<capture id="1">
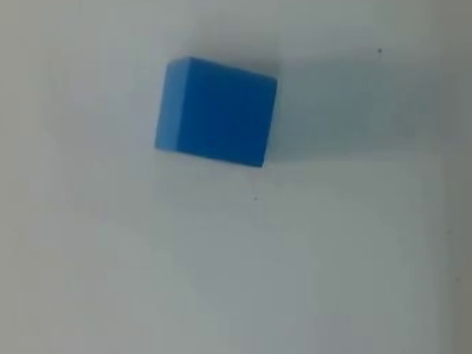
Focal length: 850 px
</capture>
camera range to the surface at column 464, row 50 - 324mm
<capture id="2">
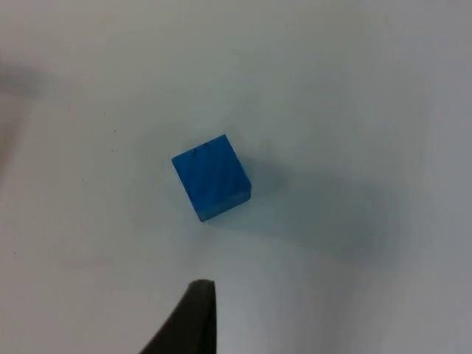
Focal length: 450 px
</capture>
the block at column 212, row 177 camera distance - 347mm
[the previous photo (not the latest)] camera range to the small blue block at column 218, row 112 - 266mm
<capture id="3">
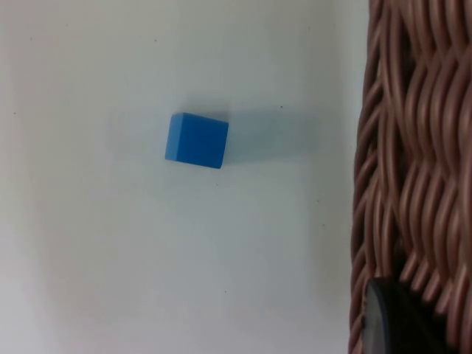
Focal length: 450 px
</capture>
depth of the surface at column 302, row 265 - 330mm
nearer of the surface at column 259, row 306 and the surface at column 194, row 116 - The surface at column 194, row 116
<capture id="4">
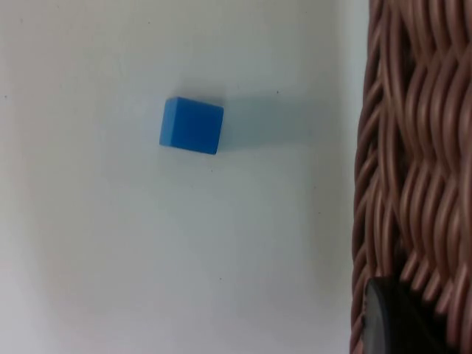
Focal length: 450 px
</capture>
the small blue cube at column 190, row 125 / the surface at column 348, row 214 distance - 150mm
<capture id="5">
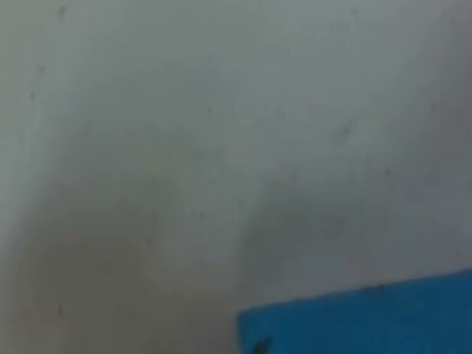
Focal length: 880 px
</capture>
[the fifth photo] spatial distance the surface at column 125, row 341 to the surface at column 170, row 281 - 10mm
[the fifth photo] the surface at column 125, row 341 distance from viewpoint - 110mm
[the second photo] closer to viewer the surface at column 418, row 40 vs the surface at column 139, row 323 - The surface at column 139, row 323
